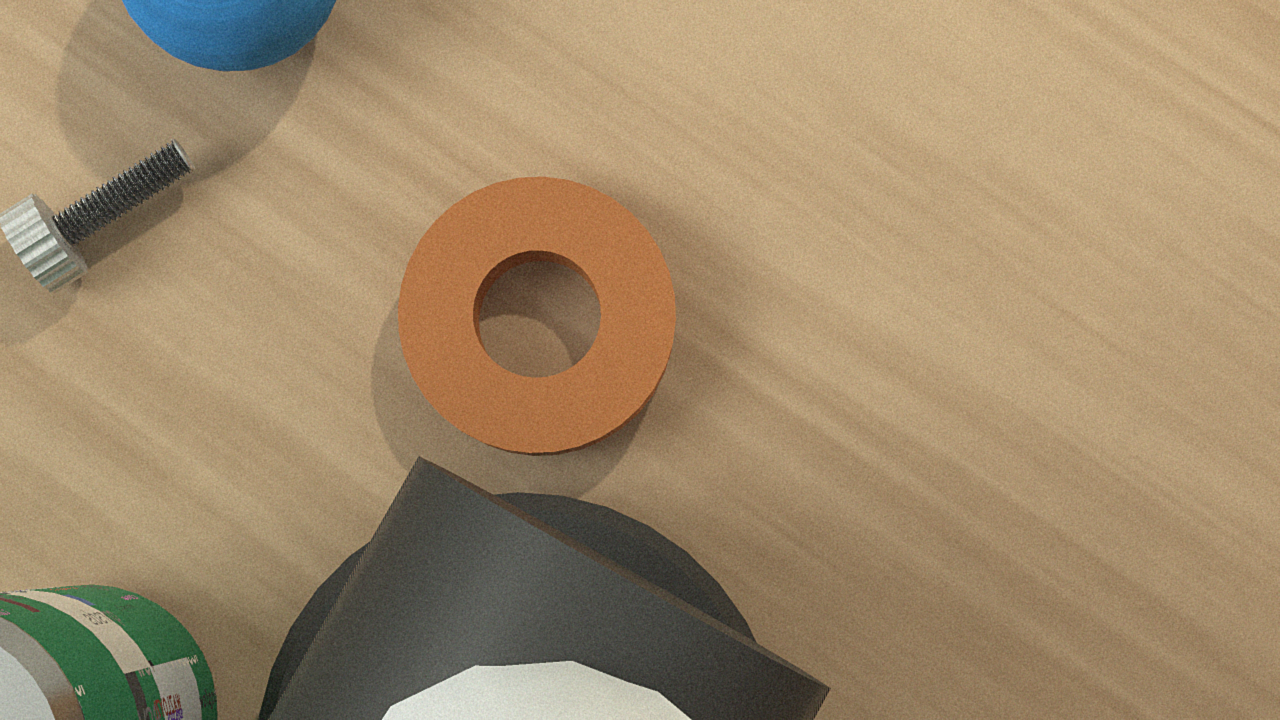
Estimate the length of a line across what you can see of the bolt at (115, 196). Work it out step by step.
Real size ≈ 4.8 cm
Endpoints: (20, 258), (185, 152)
Apparent size = √((185 - 20)² + (258 - 152)²) = 196 px
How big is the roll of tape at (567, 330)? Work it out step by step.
Real size ≈ 7.0 cm
Endpoints: (413, 253), (661, 377)
Apparent size = √((661 - 413)² + (377 - 253)²) = 277 px
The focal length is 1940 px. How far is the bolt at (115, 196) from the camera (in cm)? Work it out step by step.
Depth = focal length · real size / apparent size = 1940 · 4.8 / 196 = 47.5 cm
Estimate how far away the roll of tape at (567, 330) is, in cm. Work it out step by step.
Depth = focal length · real size / apparent size = 1940 · 7.0 / 277 = 49.0 cm
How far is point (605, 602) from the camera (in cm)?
34.8
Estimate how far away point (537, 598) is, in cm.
34.8
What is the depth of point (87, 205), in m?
0.489
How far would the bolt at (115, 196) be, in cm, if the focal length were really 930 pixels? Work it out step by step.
Depth = focal length · real size / apparent size = 930 · 4.8 / 196 = 22.8 cm
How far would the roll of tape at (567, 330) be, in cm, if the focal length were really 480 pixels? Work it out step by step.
Depth = focal length · real size / apparent size = 480 · 7.0 / 277 = 12.1 cm
